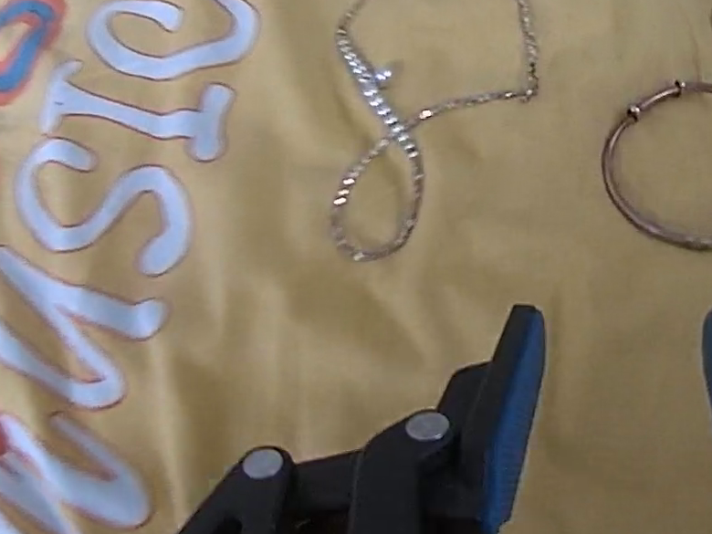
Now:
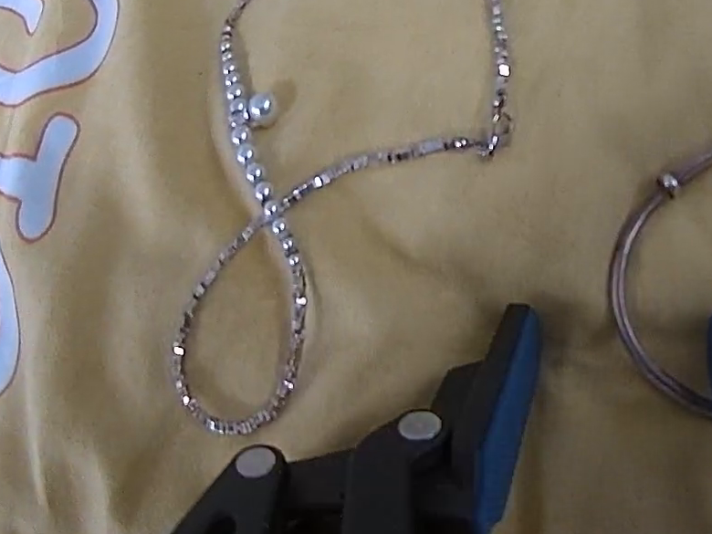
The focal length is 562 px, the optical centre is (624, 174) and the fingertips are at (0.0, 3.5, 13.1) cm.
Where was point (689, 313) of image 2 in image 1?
[650, 181]
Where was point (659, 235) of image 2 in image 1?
[630, 140]
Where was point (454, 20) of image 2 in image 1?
[500, 25]
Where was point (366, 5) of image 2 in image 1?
[443, 17]
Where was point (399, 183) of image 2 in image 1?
[474, 117]
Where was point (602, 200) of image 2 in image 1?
[595, 125]
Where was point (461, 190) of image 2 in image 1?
[511, 120]
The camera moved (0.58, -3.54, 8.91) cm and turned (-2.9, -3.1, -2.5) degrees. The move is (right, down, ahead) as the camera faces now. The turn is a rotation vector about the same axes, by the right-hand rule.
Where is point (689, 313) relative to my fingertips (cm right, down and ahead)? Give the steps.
Same point in image 1: (650, 181)
Lens distortion: small
With the camera's turn undone = (650, 181) rotated by (2.9, 3.1, 2.5) degrees = (681, 154)
Disparity in y = 154 - 313 = -159 px
Pixels from centre = 154 - 174 = -20 px
Depth = (focal length * move down - pixels from centre * move ahead) / disparity = (562 * (-3.54) - (-20) * 8.91) / (-159) = (-1989.48 - (-178.2)) / (-159) = -1811.28 / (-159) = 11.4 cm
Right of the camera = (x - centre x) * depth / focal length = (689 - 624) * 11.4 / 562 = 1.3 cm
Down from the camera = (y - centre y) * depth / focal length = (313 - 174) * 11.4 / 562 = 2.8 cm
Offset = (right, down, depth) - fingertips = (1.3, 2.8, 11.4) - (0.0, 3.5, 13.1) = (1.3, -0.7, -1.7) cm
Would closing now pinch that exact spot? maybe
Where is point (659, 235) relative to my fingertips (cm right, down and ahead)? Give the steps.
Same point in image 1: (630, 140)
Lens distortion: small
With the camera's turn undone = (630, 140) rotated by (2.9, 3.1, 2.5) degrees = (663, 112)
Disparity in y = 112 - 235 = -123 px
Pixels from centre = 112 - 174 = -62 px
Depth = (focal length * move down - pixels from centre * move ahead) / disparity = (562 * (-3.54) - (-62) * 8.91) / (-123) = (-1989.48 - (-552.42)) / (-123) = -1437.06 / (-123) = 11.7 cm
Right of the camera = (x - centre x) * depth / focal length = (659 - 624) * 11.7 / 562 = 0.7 cm
Down from the camera = (y - centre y) * depth / focal length = (235 - 174) * 11.7 / 562 = 1.3 cm
Offset = (right, down, depth) - fingertips = (0.7, 1.3, 11.7) - (0.0, 3.5, 13.1) = (0.7, -2.2, -1.4) cm
Would closing now pinch that exact spot? no
